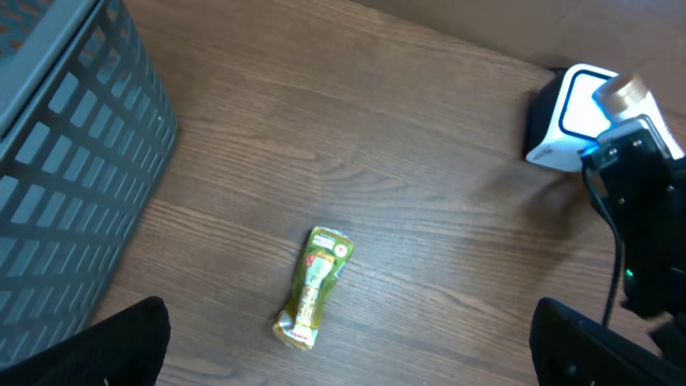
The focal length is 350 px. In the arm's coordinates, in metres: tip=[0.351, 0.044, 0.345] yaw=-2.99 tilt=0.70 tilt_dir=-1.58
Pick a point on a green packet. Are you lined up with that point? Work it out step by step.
Green packet: pixel (327, 252)
Where the gripper would land if lowered straight down: (305, 288)
Error right in the image ~ 0.023 m
Error up in the image ~ 0.040 m
Image right, in the arm's axes = (cos(yaw), sin(yaw)) = (cos(-2.99), sin(-2.99)) = (-0.989, -0.151)
Image up, in the arm's axes = (-sin(yaw), cos(yaw)) = (0.151, -0.989)
Move = error right * image right + error up * image up = 0.023 * (-0.989, -0.151) + 0.040 * (0.151, -0.989) = (-0.017, -0.043) m
New position = tip + move = (0.351, 0.044) + (-0.017, -0.043) = (0.334, 0.001) m
Distance to move = sqrt((-0.017)**2 + (-0.043)**2) = 0.046 m
Lined up (within 0.02 m)? 0.046 >= 0.02, so no
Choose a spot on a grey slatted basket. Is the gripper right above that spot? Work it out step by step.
Grey slatted basket: pixel (89, 132)
Where the gripper would land if lowered straight down: (305, 288)
Error right in the image ~ -0.169 m
Error up in the image ~ 0.113 m
Image right, in the arm's axes = (cos(yaw), sin(yaw)) = (cos(-2.99), sin(-2.99)) = (-0.989, -0.151)
Image up, in the arm's axes = (-sin(yaw), cos(yaw)) = (0.151, -0.989)
Move = error right * image right + error up * image up = -0.169 * (-0.989, -0.151) + 0.113 * (0.151, -0.989) = (0.184, -0.086) m
New position = tip + move = (0.351, 0.044) + (0.184, -0.086) = (0.535, -0.042) m
Distance to move = sqrt(0.184**2 + (-0.086)**2) = 0.203 m
Lined up (within 0.02 m)? 0.203 >= 0.02, so no
